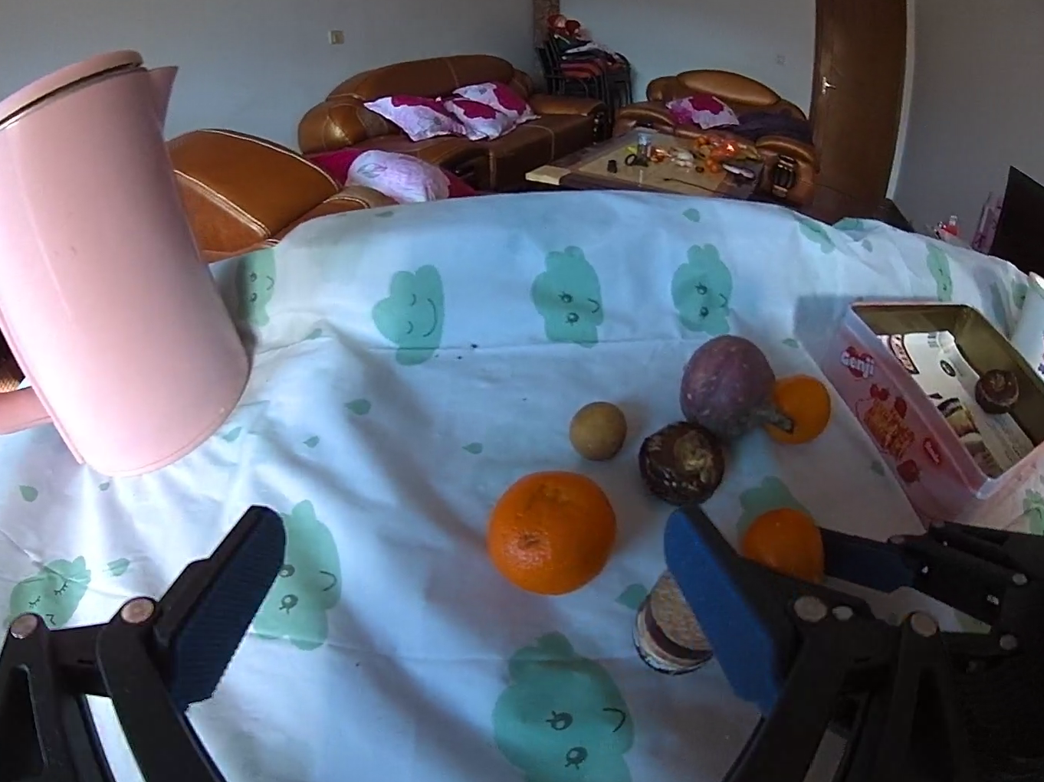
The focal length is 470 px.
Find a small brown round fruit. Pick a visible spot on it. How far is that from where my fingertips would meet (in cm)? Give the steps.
Where the fingertips would meet: pixel (471, 500), depth ≈ 13.1 cm
Small brown round fruit: pixel (599, 426), depth ≈ 20.0 cm
Ahead = object depth − fingertip depth = 20.0 − 13.1 = 6.9 cm
Right of the fingertips ≈ 5.6 cm
Down from the fingertips ≈ -1.3 cm
Distance = √(ahead² + right² + down²) = √(6.9² + 5.6² + (-1.3)²) = 9.0 cm
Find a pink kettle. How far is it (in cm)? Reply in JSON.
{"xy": [109, 340], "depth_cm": 18.1}
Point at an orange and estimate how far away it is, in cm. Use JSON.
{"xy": [552, 523], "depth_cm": 15.0}
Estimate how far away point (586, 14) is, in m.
3.267
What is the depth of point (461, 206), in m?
0.301
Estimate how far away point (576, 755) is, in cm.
11.2
